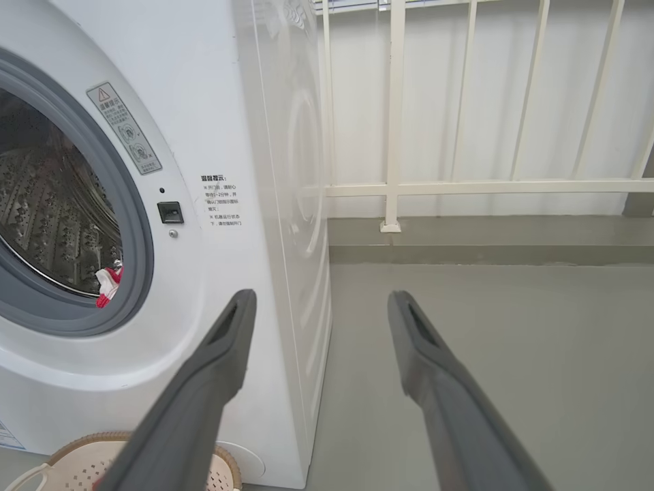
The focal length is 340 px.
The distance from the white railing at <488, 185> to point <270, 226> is 949 mm.
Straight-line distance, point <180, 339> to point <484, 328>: 709 mm.
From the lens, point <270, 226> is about 308 mm away.
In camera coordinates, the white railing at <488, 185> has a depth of 1056 mm.
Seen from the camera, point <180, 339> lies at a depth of 385 mm.
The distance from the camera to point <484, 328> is 818 mm.
